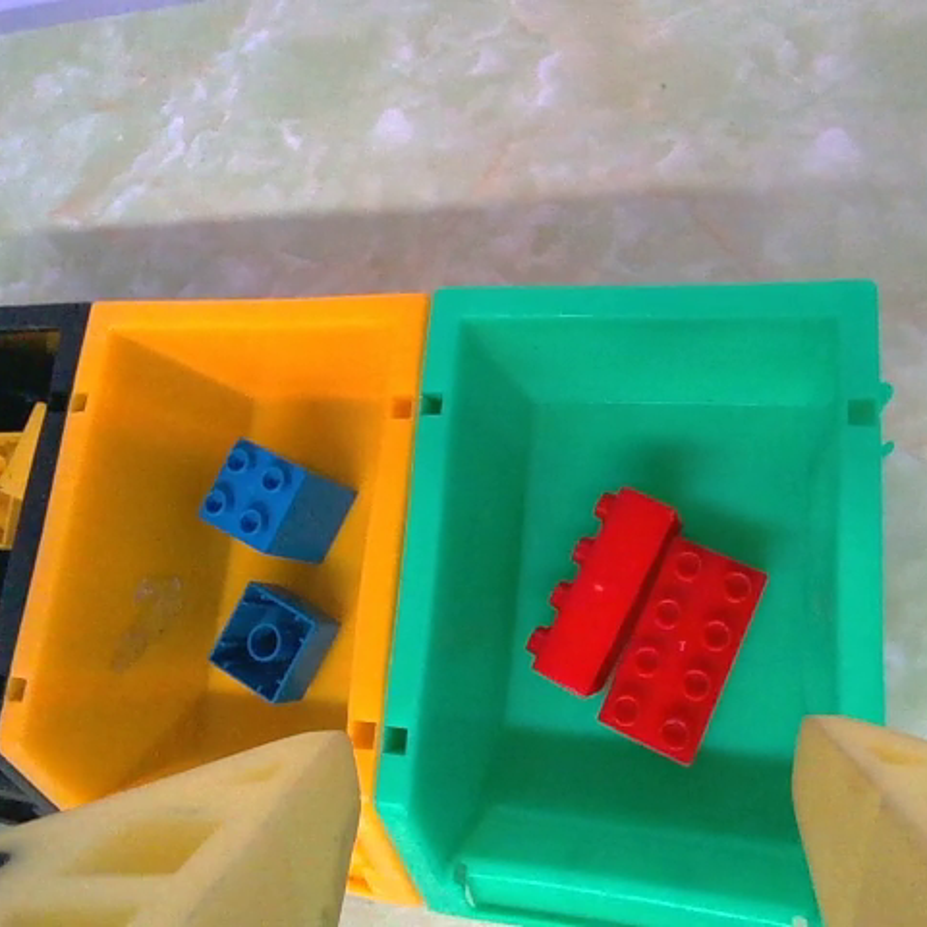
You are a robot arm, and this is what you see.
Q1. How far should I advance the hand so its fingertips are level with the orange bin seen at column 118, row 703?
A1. 12 centimetres

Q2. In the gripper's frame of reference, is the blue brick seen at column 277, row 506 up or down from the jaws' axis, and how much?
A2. 5 centimetres down

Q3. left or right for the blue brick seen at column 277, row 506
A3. left

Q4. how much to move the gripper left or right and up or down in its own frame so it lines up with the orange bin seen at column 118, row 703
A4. 15 centimetres to the left, 10 centimetres down

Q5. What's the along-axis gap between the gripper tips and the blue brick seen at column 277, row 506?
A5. 16 centimetres

